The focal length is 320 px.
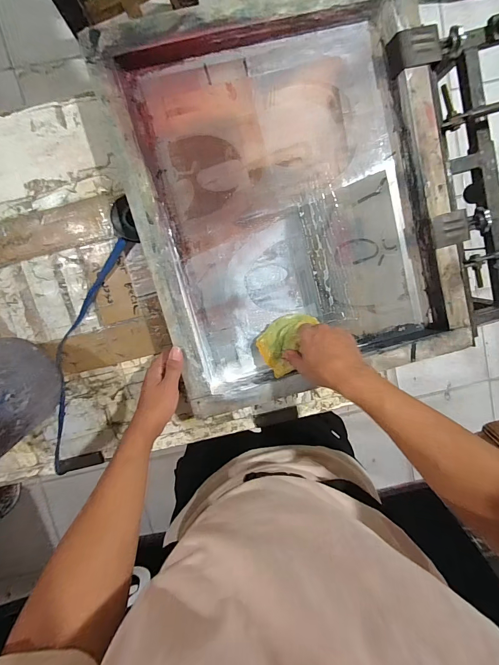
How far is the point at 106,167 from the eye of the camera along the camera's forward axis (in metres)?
0.512

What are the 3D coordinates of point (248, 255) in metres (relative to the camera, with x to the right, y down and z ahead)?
(0.002, -0.131, 0.520)

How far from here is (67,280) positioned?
0.551 m

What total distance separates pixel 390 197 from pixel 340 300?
0.618 feet

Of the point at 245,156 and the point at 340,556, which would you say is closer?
the point at 340,556

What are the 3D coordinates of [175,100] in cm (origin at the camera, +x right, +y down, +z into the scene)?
(-11.2, -36.2, 47.3)

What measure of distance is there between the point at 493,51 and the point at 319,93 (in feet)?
4.495

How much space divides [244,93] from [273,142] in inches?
3.24

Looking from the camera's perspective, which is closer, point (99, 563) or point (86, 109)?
point (99, 563)

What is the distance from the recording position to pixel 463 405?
1.478m

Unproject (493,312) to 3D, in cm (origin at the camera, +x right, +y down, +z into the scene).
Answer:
(47.2, -4.2, 58.8)

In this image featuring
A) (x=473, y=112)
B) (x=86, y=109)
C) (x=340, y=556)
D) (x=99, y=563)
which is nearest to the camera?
(x=340, y=556)

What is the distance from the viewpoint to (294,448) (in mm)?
553

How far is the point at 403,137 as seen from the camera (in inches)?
18.83

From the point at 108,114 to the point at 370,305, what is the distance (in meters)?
0.499

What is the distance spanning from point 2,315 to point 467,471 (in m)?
0.701

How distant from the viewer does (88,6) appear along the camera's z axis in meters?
0.982

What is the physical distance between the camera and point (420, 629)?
203 millimetres

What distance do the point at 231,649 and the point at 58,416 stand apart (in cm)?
50.5

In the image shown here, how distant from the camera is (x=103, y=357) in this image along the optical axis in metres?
0.581

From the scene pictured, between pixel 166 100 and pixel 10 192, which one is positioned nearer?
pixel 166 100

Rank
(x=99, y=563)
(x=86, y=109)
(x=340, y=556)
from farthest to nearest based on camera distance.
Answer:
(x=86, y=109) → (x=99, y=563) → (x=340, y=556)

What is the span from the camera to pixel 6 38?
3.976 feet
